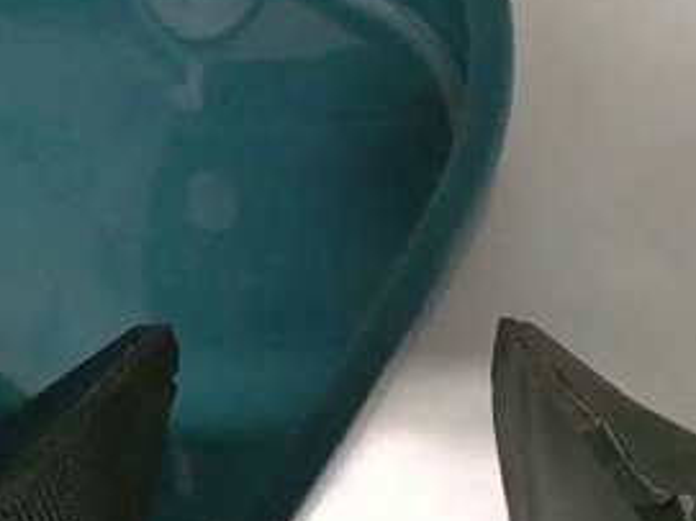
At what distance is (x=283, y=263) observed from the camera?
0.662 feet

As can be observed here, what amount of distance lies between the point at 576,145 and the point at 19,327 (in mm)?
123

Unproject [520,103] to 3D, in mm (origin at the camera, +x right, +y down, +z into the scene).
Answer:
(33, -30, 193)

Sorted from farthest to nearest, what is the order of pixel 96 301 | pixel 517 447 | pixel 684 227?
pixel 96 301 > pixel 684 227 > pixel 517 447

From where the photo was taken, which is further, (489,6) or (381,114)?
(381,114)

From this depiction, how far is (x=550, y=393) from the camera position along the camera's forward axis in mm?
113

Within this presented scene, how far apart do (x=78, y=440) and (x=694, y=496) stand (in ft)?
0.19

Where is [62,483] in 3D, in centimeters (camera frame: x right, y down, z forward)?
(-2.7, 2.1, 9.7)

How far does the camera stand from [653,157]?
18.5 cm

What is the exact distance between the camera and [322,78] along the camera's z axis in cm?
20.2

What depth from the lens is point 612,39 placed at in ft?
0.62

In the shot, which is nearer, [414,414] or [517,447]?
[517,447]

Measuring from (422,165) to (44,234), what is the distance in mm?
85

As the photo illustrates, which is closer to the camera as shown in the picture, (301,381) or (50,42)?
(301,381)

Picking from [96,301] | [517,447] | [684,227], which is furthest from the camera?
[96,301]

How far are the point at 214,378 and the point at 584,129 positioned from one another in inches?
3.44

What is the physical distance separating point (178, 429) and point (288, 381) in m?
0.03

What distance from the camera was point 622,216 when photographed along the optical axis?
0.607 feet

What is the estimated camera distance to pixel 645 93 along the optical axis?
0.19 metres

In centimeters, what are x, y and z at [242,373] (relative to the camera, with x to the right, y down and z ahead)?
(-2.1, 2.3, 20.3)

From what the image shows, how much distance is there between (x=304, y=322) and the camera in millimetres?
199

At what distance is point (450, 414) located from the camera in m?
0.19
